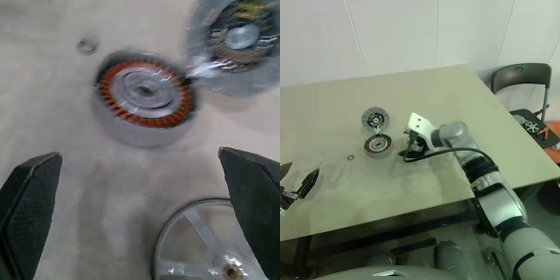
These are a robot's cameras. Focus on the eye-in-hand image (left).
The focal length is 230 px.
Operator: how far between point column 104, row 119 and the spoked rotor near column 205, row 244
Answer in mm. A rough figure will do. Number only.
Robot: 112
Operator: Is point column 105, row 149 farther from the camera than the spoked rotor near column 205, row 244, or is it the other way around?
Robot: point column 105, row 149
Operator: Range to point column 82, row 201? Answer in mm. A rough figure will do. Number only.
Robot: 145
